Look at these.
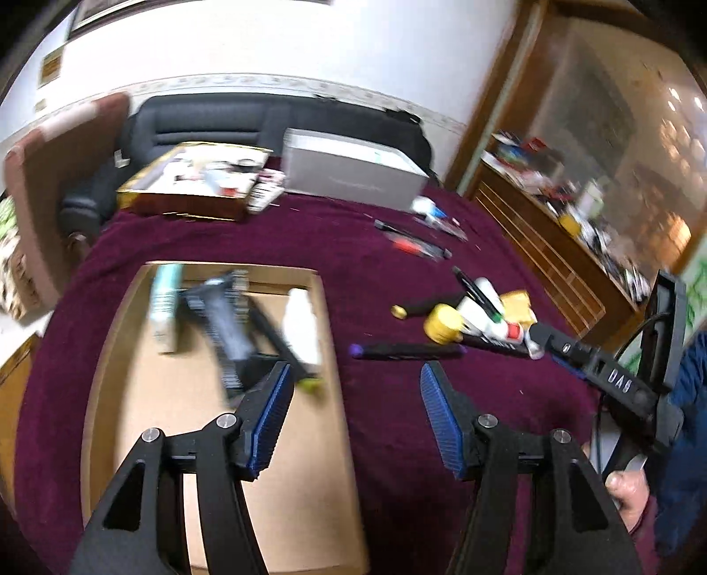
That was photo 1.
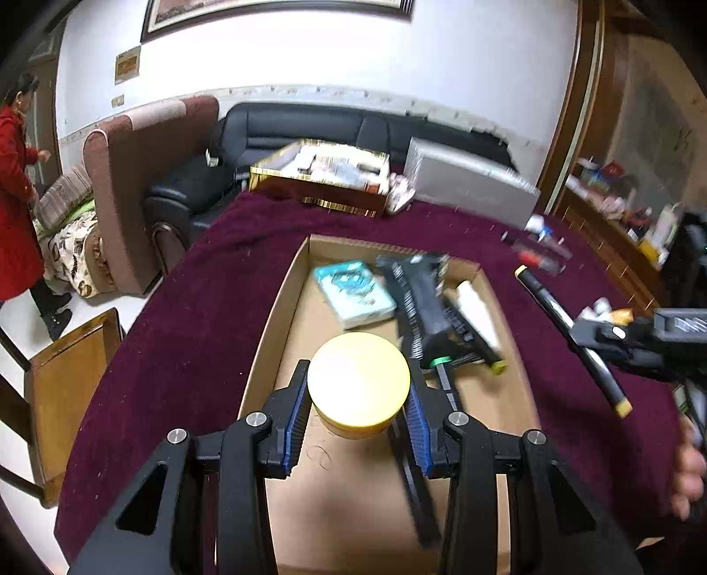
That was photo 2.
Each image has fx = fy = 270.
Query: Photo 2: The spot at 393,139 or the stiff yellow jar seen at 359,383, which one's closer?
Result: The stiff yellow jar seen at 359,383
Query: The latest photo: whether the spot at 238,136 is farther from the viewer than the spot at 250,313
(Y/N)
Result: Y
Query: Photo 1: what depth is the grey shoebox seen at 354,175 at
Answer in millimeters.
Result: ~480 millimetres
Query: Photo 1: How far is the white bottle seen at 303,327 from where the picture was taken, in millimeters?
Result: ~253 millimetres
